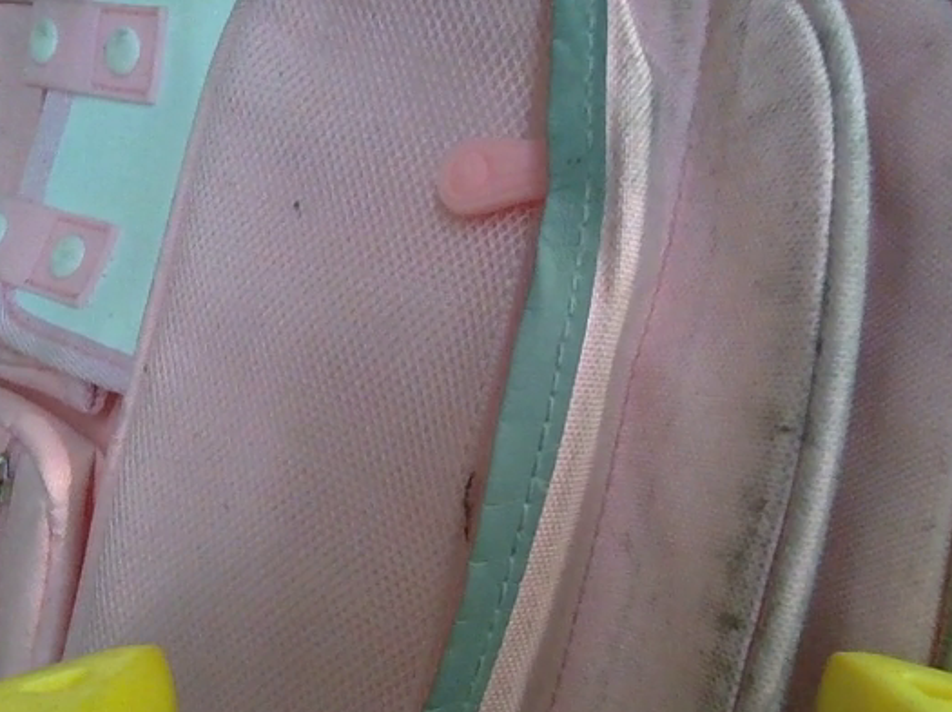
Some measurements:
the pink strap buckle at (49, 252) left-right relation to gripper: Left
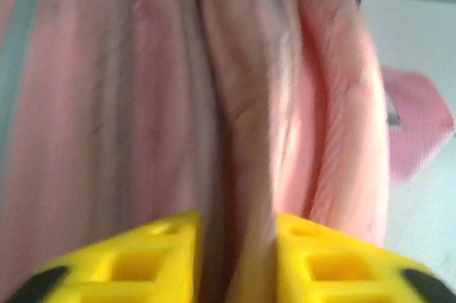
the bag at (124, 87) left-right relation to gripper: Left
